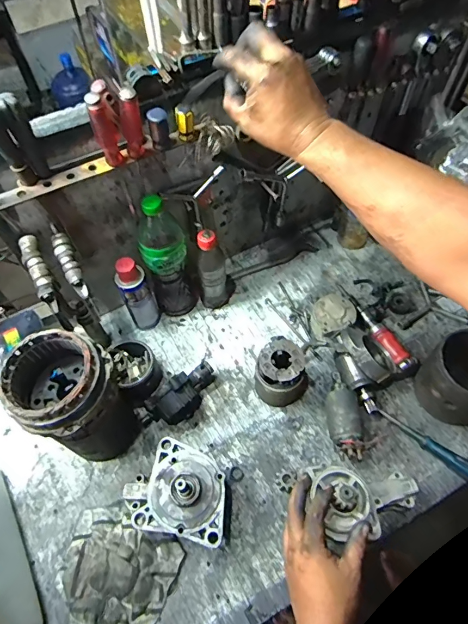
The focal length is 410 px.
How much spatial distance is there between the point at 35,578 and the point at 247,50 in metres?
0.73

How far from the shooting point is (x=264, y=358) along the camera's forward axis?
64.0 cm

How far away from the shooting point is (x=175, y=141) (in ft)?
1.82

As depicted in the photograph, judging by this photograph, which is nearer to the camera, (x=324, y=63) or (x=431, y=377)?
(x=324, y=63)

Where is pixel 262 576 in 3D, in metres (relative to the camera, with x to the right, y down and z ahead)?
(0.040, 0.374, 0.580)

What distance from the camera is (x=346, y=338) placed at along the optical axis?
69.0cm

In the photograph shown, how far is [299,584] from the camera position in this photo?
48.9 centimetres

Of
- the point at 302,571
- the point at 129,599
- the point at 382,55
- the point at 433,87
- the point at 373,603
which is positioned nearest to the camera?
the point at 302,571

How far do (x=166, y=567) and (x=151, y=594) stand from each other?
1.41 inches

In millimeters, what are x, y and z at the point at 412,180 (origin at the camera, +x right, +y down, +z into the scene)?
(177, -130, 406)

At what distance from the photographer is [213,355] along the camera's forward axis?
0.77 meters

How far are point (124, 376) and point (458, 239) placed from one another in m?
0.57

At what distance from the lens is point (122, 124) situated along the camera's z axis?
0.50 meters

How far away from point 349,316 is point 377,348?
77 millimetres

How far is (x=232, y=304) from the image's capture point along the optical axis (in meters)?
0.83

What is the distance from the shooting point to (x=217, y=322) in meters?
0.81

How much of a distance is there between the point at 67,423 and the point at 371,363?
46.0cm

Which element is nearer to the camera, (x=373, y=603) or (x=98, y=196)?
(x=98, y=196)

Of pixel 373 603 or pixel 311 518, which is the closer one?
pixel 311 518

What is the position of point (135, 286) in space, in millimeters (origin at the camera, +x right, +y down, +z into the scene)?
(-167, -44, 698)

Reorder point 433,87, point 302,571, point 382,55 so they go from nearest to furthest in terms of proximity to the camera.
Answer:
point 302,571, point 382,55, point 433,87

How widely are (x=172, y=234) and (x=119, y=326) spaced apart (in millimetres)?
250

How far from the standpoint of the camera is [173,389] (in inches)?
25.71
